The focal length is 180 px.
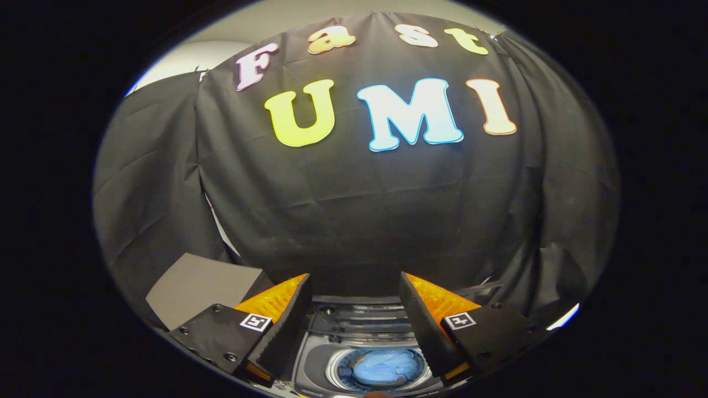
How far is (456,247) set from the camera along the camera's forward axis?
730mm

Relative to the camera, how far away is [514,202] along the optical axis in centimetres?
59.6

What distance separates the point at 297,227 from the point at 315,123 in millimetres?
530

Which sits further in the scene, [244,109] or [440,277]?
[440,277]

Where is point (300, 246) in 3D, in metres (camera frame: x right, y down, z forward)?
(-0.293, 0.226, 0.841)

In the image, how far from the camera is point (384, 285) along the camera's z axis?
0.89 m

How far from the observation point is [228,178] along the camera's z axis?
0.70 meters

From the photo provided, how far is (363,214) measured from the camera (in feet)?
2.44

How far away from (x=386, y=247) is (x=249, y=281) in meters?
0.62

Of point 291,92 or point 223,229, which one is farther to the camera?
point 223,229

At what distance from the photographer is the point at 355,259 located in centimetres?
83.8

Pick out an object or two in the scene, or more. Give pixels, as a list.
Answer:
- grey flat board (198, 285)
- washing machine (315, 364)

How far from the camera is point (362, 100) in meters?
0.56

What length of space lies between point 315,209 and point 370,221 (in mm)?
244

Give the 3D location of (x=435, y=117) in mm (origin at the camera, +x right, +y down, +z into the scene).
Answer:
(268, -362, 524)

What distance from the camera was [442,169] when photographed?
607 mm

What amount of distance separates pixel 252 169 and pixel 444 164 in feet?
2.65
